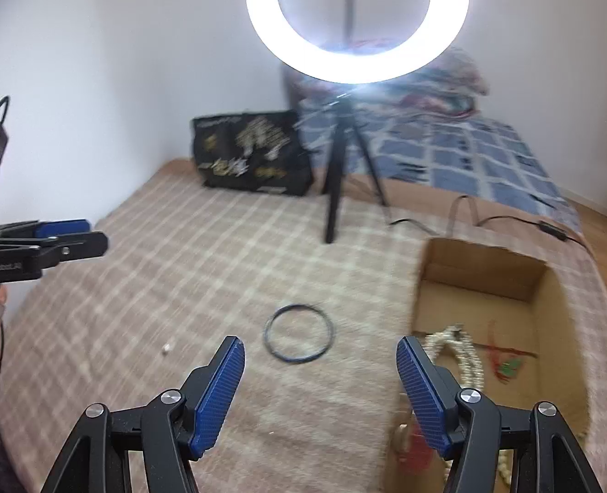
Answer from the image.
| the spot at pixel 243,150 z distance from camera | 18.7 in |
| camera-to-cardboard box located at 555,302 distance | 8.1 in |
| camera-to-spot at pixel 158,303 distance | 12.6 in |
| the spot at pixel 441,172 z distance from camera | 22.7 in |
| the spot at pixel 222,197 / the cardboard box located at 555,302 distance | 21.1 in |
